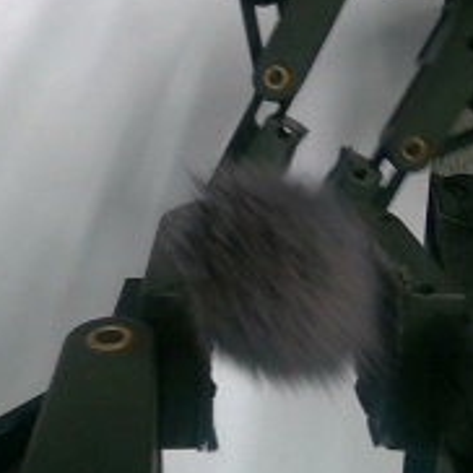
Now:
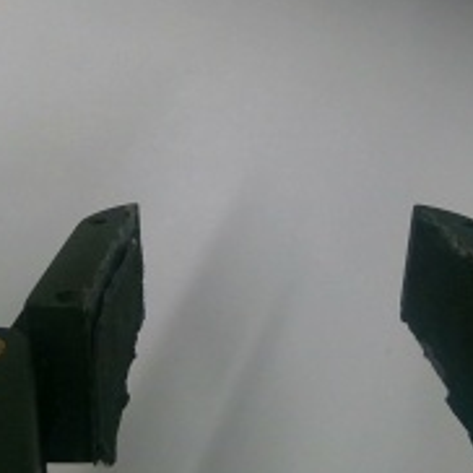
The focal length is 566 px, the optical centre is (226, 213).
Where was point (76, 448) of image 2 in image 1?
on the gripper
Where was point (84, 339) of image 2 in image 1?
on the gripper
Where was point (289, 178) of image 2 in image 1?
hidden
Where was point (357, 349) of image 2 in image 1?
[252, 460]
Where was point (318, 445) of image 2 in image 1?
out of view
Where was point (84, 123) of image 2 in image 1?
out of view
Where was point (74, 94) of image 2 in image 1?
out of view
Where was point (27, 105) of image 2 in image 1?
out of view
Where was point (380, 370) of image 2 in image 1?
out of view
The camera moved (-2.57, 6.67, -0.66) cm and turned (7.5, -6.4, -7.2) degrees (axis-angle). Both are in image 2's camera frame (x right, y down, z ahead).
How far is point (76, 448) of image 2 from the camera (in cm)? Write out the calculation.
Match in image 1: it moves with the camera, so can't triangulate
Depth by eye ≈ 7.4 cm
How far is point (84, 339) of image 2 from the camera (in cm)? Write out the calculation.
Match in image 1: it moves with the camera, so can't triangulate
Depth by eye ≈ 7.1 cm
